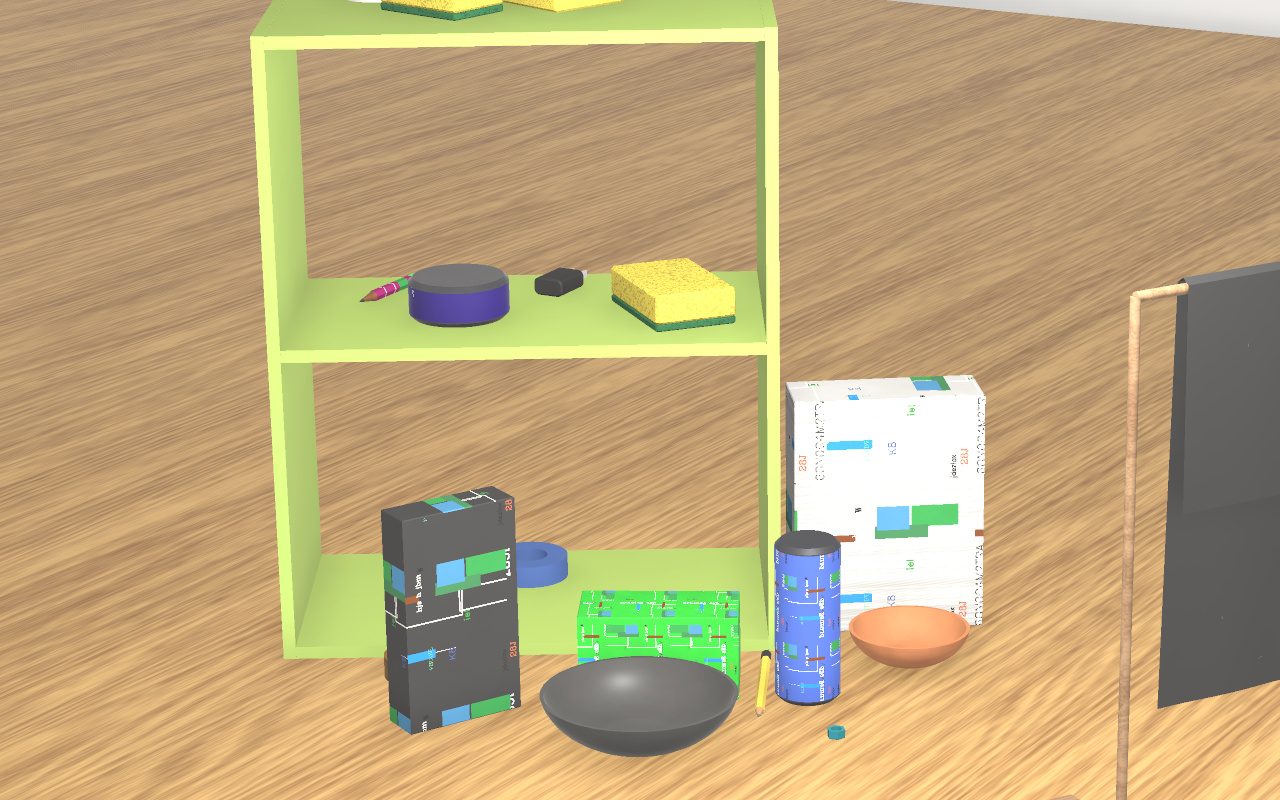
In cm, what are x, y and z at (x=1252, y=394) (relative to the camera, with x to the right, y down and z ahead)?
(42.9, -0.4, 224.4)

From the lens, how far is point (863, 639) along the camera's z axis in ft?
8.64

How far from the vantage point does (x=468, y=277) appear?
105.80 inches

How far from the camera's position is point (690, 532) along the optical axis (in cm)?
297.7

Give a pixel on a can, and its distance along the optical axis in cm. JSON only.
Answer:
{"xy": [458, 295], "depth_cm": 265.7}

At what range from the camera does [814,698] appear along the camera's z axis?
256.7cm

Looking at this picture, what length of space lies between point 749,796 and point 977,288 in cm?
147.6

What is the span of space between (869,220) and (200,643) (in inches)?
62.84

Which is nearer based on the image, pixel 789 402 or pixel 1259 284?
pixel 1259 284

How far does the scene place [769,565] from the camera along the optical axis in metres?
2.67

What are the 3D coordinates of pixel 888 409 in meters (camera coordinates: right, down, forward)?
(0.207, 0.008, 2.673)

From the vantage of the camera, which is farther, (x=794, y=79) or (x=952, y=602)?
(x=794, y=79)

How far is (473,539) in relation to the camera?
99.12 inches

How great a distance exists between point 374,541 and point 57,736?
0.50 m

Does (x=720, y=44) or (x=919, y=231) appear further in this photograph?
(x=720, y=44)

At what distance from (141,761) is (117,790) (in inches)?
2.18

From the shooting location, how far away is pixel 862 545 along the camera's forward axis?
2.71 m

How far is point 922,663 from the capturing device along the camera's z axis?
2.62 meters
